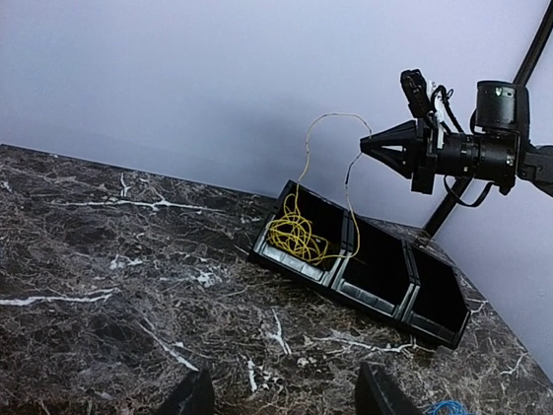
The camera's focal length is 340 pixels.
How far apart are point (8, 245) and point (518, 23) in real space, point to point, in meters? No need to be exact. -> 1.16 m
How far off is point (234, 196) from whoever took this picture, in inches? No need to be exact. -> 25 in
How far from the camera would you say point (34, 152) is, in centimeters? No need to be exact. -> 47 cm
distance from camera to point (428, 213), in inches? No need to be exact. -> 38 in
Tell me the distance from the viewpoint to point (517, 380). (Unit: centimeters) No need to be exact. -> 48 cm
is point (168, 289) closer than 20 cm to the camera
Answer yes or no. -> no
